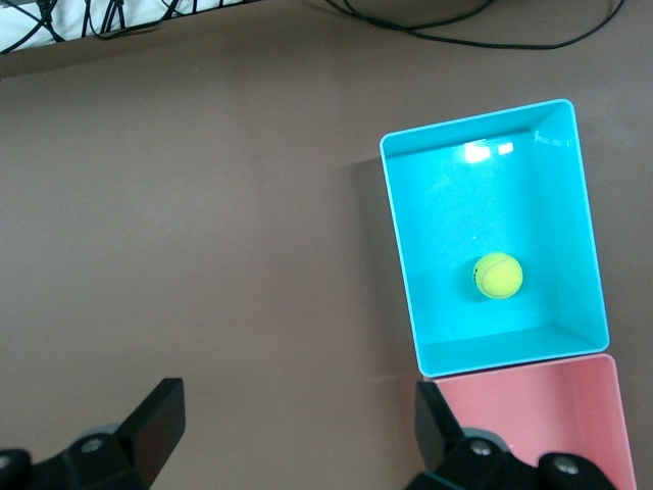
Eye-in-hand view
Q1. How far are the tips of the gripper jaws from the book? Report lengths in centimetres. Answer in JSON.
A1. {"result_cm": null}

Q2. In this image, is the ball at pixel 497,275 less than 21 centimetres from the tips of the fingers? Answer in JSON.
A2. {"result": false}

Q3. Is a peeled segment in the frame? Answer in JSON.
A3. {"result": false}

